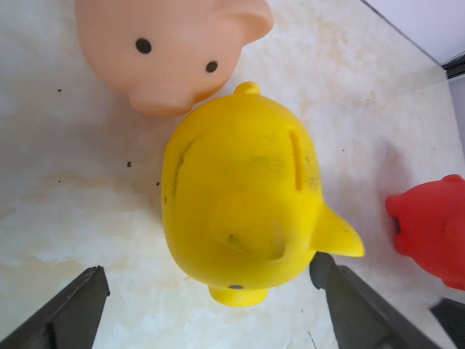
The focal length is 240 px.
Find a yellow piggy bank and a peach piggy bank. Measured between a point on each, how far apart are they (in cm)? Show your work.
Yellow piggy bank: pixel (249, 219), depth: about 10.4 cm
Peach piggy bank: pixel (169, 17), depth: about 11.2 cm
Gap in the image plane: about 9.2 cm
Depth gap = 11.2 - 10.4 = 0.8 cm
Total distance = sqrt(gap in the image plane^2 + depth gap^2) = sqrt(9.2^2 + 0.8^2) = 9.2 cm
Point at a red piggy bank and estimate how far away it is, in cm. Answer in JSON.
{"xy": [455, 235], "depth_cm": 27.0}
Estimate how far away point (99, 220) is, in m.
0.162
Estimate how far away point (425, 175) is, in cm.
42.6
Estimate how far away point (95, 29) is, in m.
0.118
